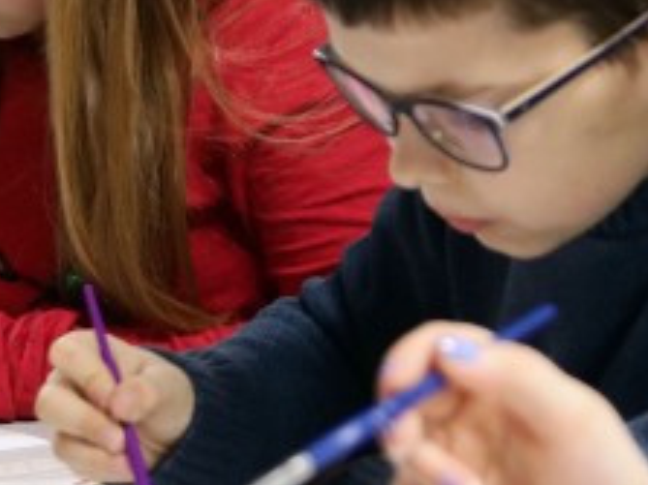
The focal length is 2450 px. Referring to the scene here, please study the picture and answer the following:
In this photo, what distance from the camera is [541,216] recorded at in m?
1.29

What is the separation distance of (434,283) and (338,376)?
9cm

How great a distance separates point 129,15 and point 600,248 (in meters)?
0.56

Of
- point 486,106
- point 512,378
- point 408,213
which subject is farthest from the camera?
point 408,213

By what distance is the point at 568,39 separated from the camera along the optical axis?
1245mm

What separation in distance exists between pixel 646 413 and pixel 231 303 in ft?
2.13

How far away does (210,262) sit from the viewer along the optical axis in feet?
6.22

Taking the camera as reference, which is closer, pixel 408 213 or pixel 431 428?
pixel 431 428

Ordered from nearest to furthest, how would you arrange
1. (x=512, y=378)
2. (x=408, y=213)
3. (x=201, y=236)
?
(x=512, y=378), (x=408, y=213), (x=201, y=236)

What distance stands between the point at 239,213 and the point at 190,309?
0.09 metres

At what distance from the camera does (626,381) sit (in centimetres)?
137

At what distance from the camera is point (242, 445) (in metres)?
1.52

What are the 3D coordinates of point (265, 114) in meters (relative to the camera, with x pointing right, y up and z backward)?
(-0.04, 0.10, -1.86)

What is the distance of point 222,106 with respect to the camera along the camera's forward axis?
6.07 ft

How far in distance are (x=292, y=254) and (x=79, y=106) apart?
197mm

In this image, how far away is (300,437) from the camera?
1565mm

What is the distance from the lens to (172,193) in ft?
6.06

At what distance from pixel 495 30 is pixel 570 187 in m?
0.10

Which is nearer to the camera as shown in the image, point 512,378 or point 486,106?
point 512,378

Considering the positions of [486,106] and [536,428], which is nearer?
[536,428]

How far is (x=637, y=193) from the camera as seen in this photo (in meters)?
1.35

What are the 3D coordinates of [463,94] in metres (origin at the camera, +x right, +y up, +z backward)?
(0.07, 0.08, -1.25)

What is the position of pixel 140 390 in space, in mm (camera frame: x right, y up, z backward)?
(-109, -88, -1457)
